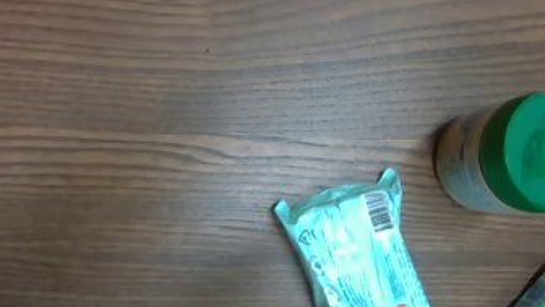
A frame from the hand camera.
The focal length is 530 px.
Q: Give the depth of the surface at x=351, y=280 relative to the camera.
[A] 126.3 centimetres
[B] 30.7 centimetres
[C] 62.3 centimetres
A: [B] 30.7 centimetres
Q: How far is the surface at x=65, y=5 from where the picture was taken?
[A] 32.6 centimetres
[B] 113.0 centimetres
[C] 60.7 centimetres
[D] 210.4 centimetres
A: [A] 32.6 centimetres
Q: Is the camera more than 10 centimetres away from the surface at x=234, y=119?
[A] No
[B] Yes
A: [B] Yes
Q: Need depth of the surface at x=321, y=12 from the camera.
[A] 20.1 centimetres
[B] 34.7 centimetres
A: [B] 34.7 centimetres
